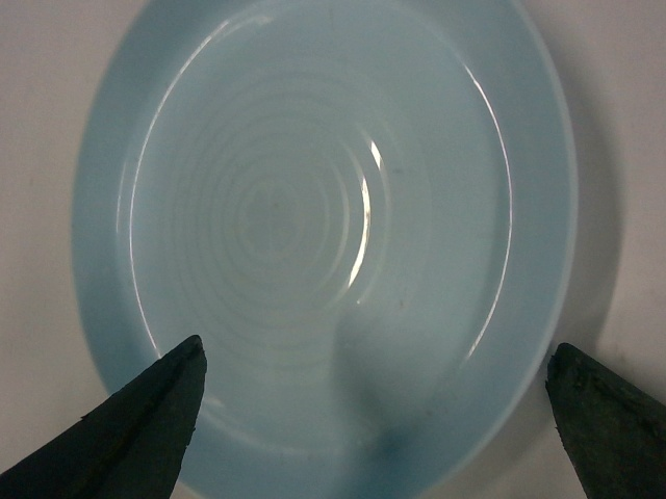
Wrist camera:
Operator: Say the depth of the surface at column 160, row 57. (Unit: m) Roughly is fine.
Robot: Roughly 0.16 metres.
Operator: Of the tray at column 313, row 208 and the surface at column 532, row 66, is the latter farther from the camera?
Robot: Nope
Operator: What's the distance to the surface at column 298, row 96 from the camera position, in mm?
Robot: 136 millimetres from the camera.
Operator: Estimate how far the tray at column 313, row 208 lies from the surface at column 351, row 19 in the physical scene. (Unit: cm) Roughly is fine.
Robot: Around 6 centimetres, point to point.
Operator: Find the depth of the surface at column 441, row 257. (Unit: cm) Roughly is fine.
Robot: It's 11 centimetres away.
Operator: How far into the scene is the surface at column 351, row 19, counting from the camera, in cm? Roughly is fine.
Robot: Close to 13 centimetres.
